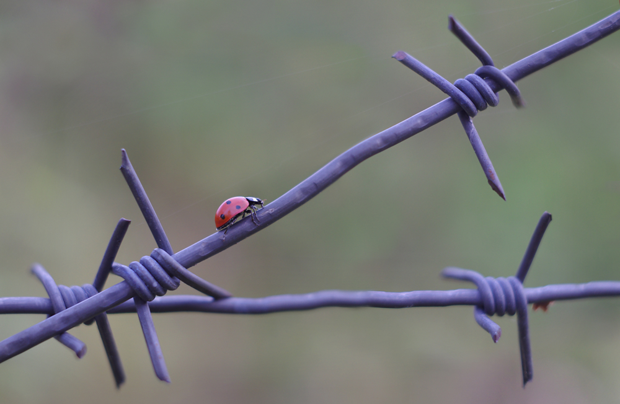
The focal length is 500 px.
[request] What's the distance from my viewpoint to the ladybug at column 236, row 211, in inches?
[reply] ~3.0 in
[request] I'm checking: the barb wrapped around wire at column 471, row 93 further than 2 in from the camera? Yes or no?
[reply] yes
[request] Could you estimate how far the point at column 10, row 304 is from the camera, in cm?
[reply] ~6.6 cm
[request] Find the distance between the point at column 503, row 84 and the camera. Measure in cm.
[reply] ~6.5 cm
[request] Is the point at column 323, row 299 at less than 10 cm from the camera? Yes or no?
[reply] yes
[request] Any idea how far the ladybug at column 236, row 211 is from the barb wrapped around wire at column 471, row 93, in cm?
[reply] ~3.7 cm
